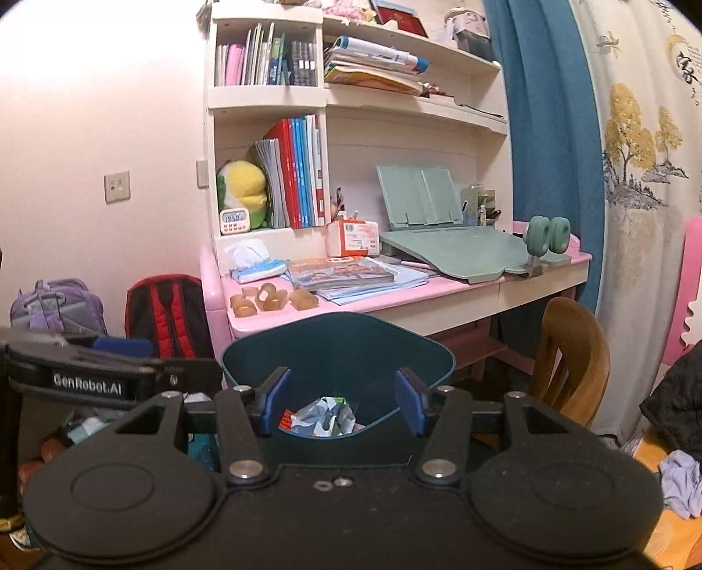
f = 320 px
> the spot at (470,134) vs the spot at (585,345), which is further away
The spot at (470,134)
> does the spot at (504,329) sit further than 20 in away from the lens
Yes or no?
Yes
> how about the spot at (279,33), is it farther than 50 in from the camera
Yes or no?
No
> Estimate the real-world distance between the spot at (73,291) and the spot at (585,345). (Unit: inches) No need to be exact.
About 40 in
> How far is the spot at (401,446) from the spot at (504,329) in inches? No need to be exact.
About 50 in
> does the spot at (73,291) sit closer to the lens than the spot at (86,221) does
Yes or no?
Yes
